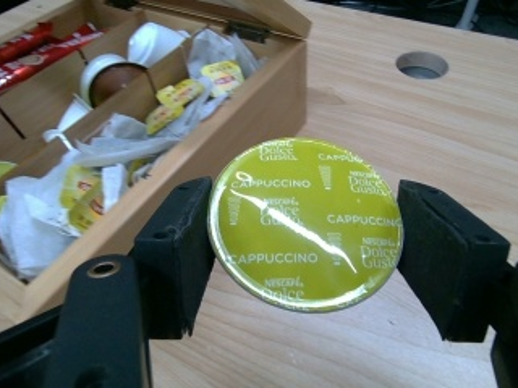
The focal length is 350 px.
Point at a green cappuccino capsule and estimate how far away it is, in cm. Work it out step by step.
Pixel: (306, 227)
Edge pixels: (208, 224), (402, 224)
Size in pixels = 402 − 208 = 194 px
True size ≈ 4.6 cm
Depth = focal length × true size ÷ size in pixels = 350 × 4.6 ÷ 194 = 8.3 cm
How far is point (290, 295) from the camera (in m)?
0.074
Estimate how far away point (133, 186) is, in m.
0.169
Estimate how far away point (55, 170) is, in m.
0.183
